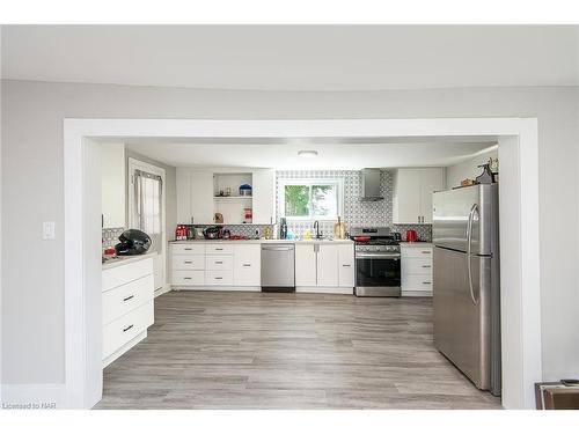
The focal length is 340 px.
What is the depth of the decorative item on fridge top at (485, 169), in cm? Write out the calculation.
Edge pixels: (489, 158), (489, 183)
True size ≈ 18.9 cm
Size in pixels = 183 - 158 = 25 px
Distance = focal length × true size / size in pixels = 340 × 18.9 / 25 = 257.0 cm
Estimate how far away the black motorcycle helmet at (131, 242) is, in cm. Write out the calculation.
Edge pixels: (115, 244), (151, 244)
True size ≈ 37.1 cm
Size in pixels = 151 - 115 = 36 px
Distance = focal length × true size / size in pixels = 340 × 37.1 / 36 = 350.4 cm
